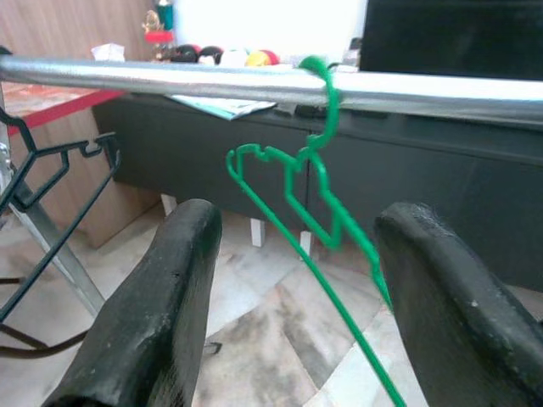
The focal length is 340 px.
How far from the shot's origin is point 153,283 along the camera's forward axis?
6.2cm

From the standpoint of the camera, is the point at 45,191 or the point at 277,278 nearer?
the point at 45,191

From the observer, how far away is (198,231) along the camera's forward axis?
8.1cm

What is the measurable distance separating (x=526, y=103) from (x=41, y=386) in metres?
1.063

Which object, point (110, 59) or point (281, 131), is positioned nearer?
point (281, 131)

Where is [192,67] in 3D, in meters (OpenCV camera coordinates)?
(-0.052, -0.090, 0.221)

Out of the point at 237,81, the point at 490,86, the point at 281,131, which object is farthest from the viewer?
the point at 281,131

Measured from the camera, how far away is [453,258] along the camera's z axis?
0.228 ft

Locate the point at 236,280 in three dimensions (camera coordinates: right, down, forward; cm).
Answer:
(-11.2, 23.9, 108.8)

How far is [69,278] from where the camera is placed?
0.445 metres

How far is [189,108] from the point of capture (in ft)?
2.994

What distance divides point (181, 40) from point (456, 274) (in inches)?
55.16

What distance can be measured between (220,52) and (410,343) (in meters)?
1.251

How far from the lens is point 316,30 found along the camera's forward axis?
105.2cm

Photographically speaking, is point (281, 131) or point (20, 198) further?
point (281, 131)

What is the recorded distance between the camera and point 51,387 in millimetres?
814

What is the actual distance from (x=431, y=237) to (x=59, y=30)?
3.860 feet

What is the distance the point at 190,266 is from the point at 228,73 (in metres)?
0.172

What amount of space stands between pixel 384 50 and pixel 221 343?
2.913 ft

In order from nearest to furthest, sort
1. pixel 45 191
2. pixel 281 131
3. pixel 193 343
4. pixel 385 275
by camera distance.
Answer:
pixel 193 343 → pixel 385 275 → pixel 45 191 → pixel 281 131

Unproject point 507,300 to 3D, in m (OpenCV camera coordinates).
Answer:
(0.043, 0.017, 0.061)

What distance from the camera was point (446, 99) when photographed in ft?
0.595

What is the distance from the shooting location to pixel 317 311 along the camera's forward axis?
98.4 centimetres
